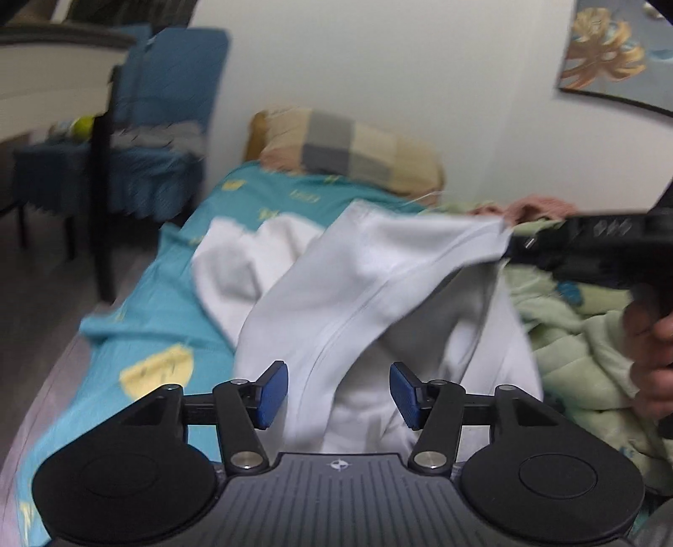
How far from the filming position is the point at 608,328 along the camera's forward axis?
33.6 cm

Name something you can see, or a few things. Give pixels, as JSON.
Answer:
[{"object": "white garment", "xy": [358, 286]}]

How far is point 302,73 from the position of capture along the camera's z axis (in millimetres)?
1047

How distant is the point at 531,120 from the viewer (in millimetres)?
1039

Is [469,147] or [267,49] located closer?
[267,49]

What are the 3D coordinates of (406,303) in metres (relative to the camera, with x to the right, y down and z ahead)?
(0.030, 0.004, 0.141)

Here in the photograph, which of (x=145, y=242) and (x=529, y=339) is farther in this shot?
(x=145, y=242)

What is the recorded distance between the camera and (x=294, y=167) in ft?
3.10

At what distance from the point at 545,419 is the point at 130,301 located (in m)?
0.43

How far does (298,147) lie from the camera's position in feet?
3.20

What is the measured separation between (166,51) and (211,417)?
1.46 m

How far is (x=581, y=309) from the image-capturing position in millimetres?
406

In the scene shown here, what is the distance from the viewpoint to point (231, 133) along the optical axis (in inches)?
45.29

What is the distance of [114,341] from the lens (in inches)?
10.78

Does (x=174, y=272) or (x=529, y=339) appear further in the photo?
(x=529, y=339)

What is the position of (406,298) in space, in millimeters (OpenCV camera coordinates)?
(30, 2, 141)

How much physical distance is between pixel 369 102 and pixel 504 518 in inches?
54.56

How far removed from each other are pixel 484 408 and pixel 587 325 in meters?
0.45
